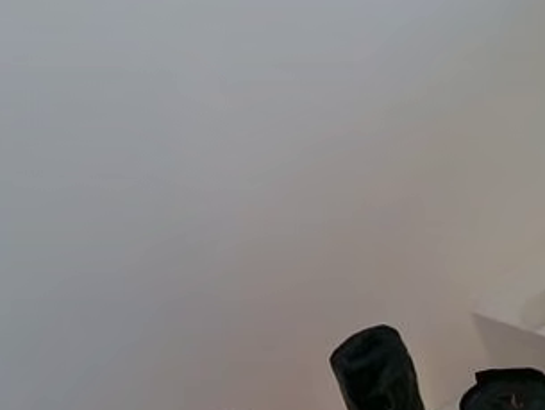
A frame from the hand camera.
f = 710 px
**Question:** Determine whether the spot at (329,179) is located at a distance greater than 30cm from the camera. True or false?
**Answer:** True

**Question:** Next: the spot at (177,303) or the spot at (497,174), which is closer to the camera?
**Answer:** The spot at (177,303)

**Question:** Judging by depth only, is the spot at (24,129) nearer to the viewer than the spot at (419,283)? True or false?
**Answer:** True

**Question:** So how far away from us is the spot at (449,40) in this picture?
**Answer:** 58.2cm

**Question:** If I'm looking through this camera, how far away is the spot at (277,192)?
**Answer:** 53.7cm

